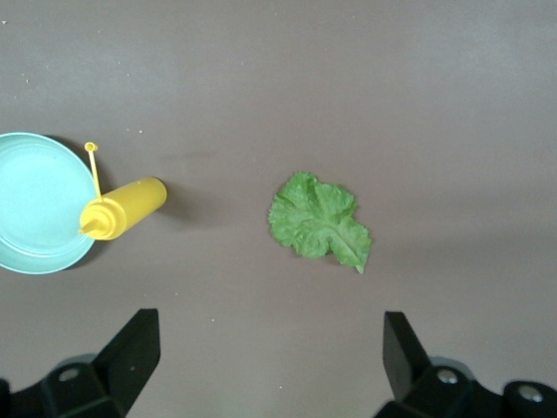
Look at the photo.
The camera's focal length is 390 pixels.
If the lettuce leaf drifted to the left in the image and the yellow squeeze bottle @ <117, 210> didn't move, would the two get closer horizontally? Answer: yes
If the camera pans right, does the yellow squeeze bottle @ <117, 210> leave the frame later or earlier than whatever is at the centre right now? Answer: earlier
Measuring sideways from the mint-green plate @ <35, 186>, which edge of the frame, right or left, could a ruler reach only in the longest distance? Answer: right
